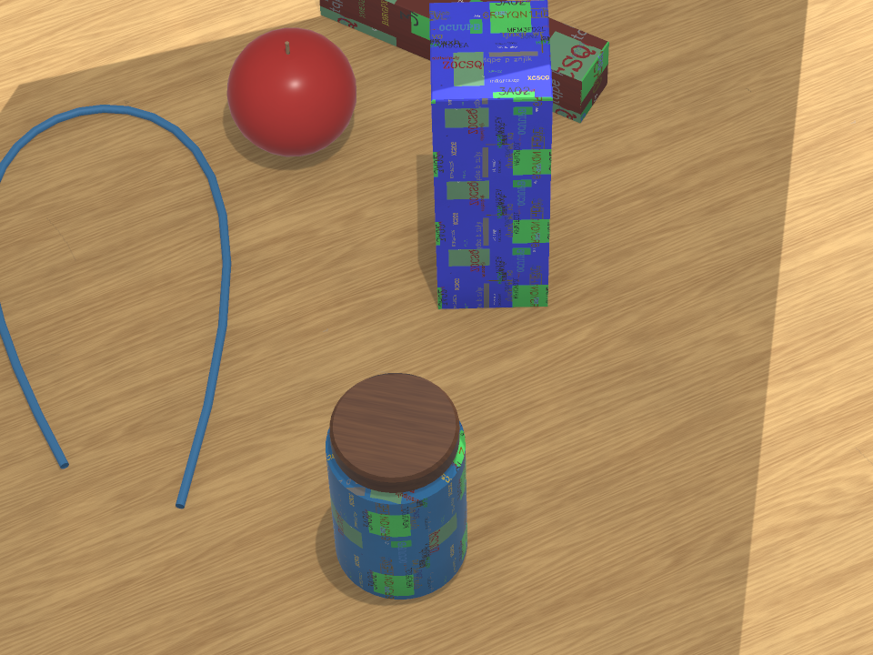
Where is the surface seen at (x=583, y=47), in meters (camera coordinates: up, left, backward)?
(0.183, -0.096, -1.765)

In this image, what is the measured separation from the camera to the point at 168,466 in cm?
164.0

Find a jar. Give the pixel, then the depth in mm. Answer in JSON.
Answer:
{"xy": [397, 486], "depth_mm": 1479}

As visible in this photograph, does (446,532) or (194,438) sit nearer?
(446,532)

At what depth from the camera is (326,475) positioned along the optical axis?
5.360ft

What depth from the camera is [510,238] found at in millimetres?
1641

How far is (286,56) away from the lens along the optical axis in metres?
1.72

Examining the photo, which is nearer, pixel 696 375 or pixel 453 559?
pixel 453 559

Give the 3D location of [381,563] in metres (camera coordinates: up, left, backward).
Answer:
(-0.135, 0.032, -1.545)

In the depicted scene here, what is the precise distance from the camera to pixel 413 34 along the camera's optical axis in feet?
5.92

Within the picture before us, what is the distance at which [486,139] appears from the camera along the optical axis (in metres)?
1.56

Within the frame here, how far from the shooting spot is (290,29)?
1744 millimetres

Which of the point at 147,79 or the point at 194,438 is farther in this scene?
the point at 147,79

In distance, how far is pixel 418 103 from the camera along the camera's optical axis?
179.8 cm

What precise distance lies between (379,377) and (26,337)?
29.2 centimetres

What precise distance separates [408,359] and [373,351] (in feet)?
0.08

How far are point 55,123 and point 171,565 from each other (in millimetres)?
350

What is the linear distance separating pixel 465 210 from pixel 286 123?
6.46 inches
